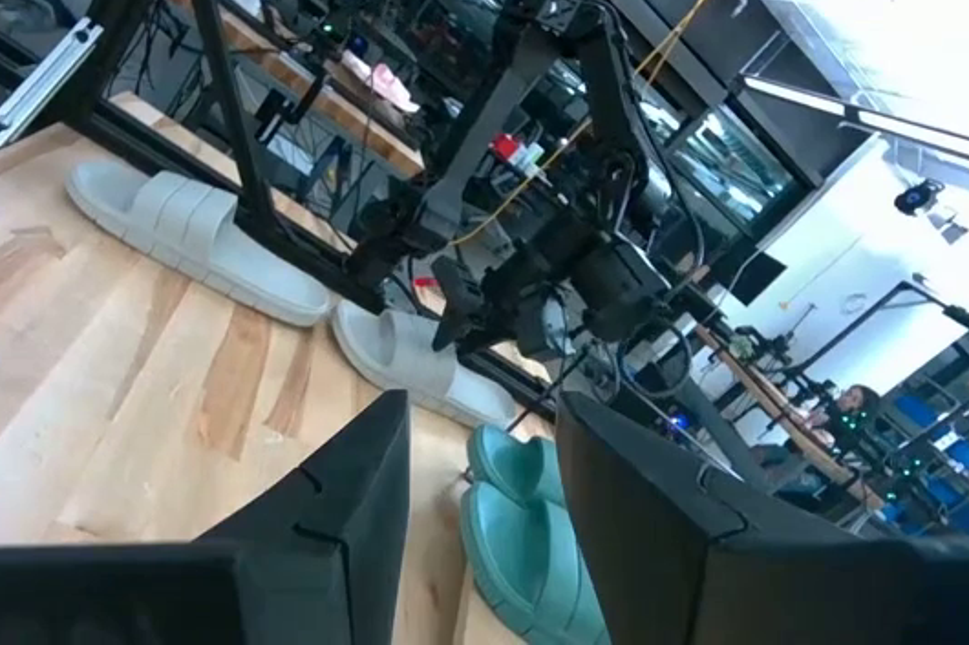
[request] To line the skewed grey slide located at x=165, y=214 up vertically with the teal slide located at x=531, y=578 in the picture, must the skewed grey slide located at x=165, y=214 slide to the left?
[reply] no
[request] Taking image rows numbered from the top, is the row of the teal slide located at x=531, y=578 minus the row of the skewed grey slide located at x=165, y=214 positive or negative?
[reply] positive
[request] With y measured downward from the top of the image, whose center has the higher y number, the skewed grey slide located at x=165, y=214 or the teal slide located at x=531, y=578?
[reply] the teal slide
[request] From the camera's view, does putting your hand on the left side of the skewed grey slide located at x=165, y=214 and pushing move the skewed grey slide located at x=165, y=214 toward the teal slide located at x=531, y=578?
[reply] yes
